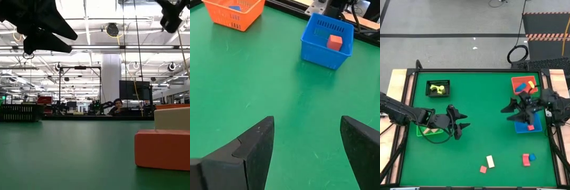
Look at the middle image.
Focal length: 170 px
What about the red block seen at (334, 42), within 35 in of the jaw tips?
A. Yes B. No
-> A. Yes
